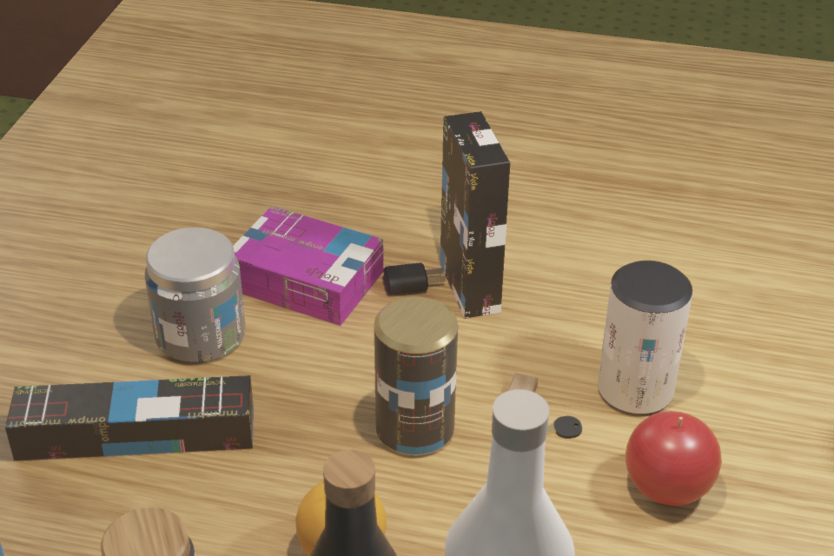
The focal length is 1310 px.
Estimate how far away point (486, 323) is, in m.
1.204
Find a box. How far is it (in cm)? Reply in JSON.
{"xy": [130, 418], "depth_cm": 105.1}
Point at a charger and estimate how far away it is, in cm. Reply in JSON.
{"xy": [409, 278], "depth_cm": 122.5}
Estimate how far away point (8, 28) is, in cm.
284.1
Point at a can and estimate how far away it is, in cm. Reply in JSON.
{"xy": [644, 336], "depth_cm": 105.4}
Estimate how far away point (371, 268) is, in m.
1.229
